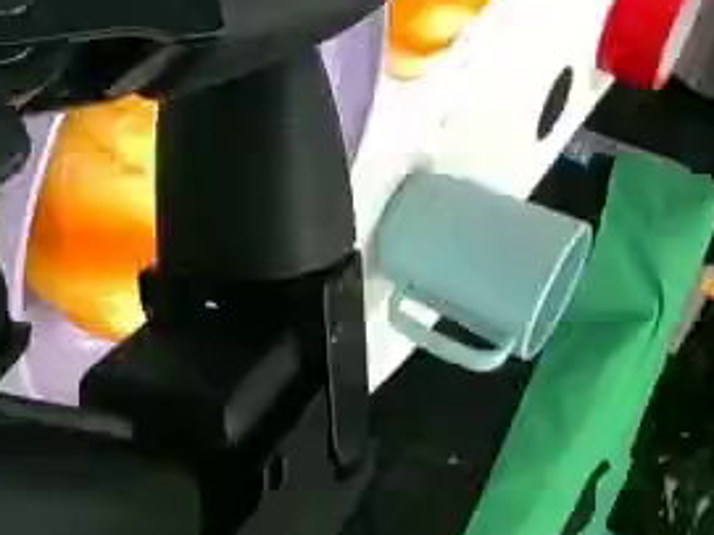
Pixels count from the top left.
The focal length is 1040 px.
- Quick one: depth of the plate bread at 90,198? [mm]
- 269 mm
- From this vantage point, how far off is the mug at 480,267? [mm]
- 537 mm
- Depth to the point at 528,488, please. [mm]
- 982 mm
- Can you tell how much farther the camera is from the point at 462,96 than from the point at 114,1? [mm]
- 510 mm
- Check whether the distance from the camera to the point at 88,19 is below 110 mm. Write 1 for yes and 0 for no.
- 1
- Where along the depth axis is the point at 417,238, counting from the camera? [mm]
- 551 mm
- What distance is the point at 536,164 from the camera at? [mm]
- 805 mm
